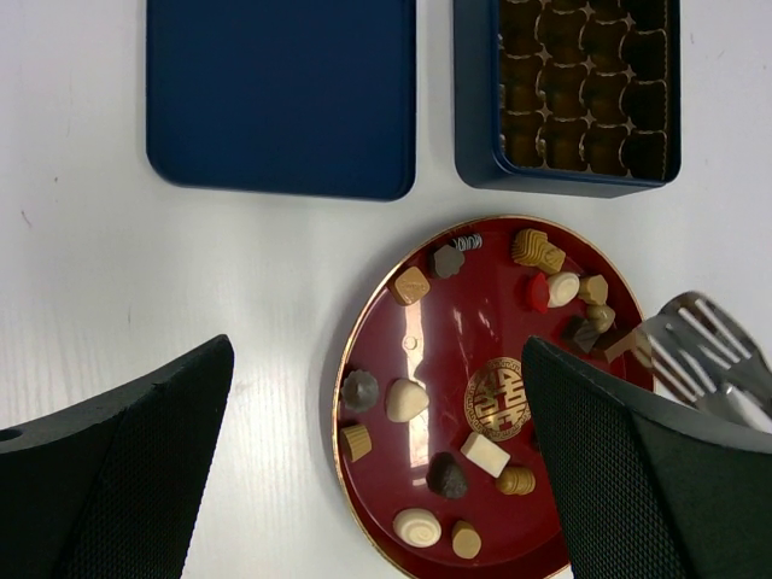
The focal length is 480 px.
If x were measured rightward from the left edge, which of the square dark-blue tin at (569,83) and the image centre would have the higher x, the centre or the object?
The object.
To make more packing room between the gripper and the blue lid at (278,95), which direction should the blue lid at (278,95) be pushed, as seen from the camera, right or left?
Left.
